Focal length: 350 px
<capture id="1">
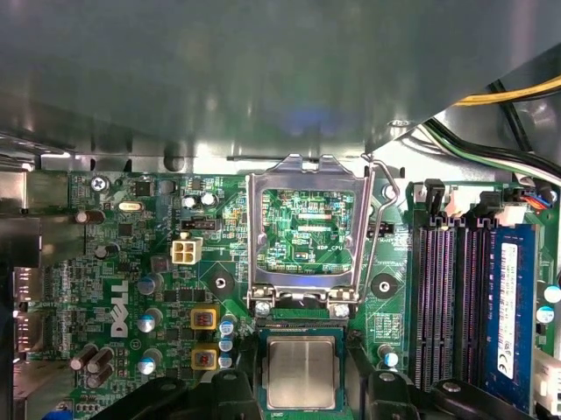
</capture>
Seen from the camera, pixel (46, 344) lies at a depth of 6 inches.
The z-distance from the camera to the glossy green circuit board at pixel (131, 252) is 6 inches.
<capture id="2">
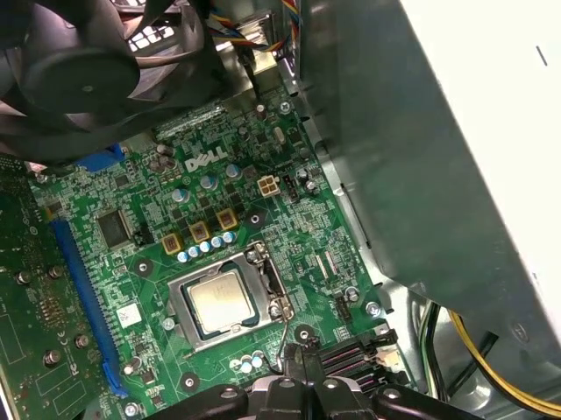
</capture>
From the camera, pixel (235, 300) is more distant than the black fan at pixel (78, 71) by 4 inches.
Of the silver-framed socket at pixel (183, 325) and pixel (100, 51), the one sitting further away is the silver-framed socket at pixel (183, 325).
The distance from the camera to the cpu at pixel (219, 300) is 8 inches.
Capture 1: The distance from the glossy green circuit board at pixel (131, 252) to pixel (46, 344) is 2 inches.
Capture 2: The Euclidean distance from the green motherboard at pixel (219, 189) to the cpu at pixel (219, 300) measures 3 inches.
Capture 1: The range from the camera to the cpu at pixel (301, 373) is 6 inches.
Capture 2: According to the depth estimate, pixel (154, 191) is 8 inches from the camera.
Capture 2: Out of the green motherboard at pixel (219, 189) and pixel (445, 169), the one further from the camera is the green motherboard at pixel (219, 189).
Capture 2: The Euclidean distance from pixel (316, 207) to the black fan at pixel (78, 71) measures 5 inches.
